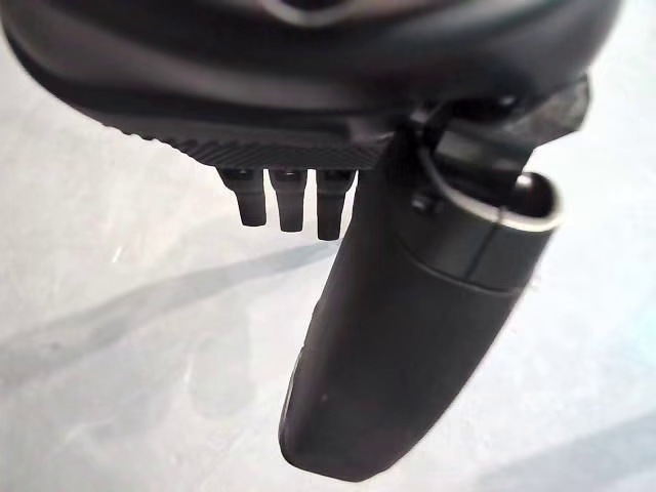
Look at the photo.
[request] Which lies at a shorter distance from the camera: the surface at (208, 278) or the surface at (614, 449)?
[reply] The surface at (614, 449)
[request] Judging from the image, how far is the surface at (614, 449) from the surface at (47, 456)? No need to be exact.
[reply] 411 mm
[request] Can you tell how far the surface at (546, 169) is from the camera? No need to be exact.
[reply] 177 mm
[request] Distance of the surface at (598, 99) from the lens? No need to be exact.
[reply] 174 mm
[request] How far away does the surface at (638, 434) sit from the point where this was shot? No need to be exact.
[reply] 147 mm
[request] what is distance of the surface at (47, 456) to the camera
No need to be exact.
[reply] 264 mm
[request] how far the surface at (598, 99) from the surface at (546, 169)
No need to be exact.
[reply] 49 mm
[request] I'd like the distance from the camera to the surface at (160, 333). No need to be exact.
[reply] 242 mm
